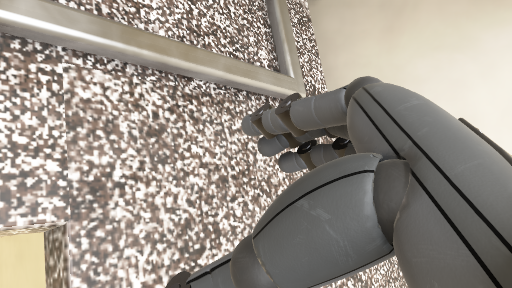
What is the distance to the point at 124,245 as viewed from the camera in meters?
0.380

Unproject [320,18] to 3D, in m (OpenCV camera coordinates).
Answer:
(0.287, -0.559, 1.667)

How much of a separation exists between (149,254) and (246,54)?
1.192 feet

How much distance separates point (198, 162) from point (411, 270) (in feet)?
1.401

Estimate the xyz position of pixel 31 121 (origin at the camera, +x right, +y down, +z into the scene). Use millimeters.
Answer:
(-209, -21, 348)

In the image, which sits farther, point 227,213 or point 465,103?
point 465,103

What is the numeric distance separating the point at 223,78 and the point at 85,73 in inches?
7.44

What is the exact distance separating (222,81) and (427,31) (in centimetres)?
109.9

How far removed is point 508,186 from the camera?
64mm

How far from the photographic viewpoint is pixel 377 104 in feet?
0.325

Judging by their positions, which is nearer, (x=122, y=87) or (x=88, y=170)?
(x=88, y=170)

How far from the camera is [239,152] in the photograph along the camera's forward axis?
54.4 cm

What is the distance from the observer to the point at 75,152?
0.370 metres

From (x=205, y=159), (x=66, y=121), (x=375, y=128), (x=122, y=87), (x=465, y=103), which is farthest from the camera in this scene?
(x=465, y=103)

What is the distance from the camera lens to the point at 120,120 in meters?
0.417

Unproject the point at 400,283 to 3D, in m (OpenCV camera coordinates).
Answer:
(0.307, 0.296, 0.794)

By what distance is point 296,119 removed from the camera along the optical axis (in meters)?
0.145

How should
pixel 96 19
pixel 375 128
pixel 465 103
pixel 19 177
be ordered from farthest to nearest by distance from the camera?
pixel 465 103 → pixel 96 19 → pixel 19 177 → pixel 375 128

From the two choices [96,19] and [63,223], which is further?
[96,19]

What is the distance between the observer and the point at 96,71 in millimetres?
412

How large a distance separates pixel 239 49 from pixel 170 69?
0.172 metres

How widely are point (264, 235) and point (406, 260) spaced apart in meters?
0.033

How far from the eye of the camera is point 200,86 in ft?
1.718
